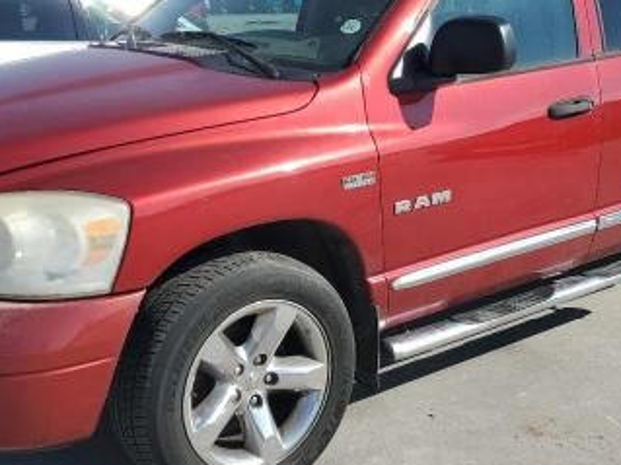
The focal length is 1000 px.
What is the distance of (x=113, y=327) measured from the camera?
109 inches

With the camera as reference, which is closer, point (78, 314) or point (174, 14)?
point (78, 314)

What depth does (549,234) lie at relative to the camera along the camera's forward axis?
3874mm

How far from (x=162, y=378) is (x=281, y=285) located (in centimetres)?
45

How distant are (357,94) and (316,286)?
646mm

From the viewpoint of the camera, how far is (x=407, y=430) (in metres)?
3.65

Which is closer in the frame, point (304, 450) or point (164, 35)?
point (304, 450)

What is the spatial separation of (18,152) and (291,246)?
97cm

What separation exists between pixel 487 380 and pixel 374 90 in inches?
55.9

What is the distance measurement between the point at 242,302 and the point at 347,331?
0.45 metres

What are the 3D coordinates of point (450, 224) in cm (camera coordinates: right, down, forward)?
(49, -3, 350)

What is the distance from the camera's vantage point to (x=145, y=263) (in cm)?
279

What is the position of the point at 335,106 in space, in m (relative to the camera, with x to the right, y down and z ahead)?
(0.08, -0.40, 3.18)

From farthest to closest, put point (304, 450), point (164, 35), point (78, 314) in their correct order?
point (164, 35), point (304, 450), point (78, 314)

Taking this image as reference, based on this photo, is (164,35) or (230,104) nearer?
(230,104)

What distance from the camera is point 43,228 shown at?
2.70m

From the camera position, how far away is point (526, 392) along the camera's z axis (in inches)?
156

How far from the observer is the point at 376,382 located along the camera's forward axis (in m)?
3.50

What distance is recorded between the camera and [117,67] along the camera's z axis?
3530 mm

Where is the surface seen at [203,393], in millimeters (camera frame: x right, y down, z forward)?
(-335, 506, 3146)

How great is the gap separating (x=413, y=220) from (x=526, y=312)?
73 centimetres

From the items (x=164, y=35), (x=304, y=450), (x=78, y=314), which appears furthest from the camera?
(x=164, y=35)

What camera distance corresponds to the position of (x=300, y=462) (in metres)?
3.27
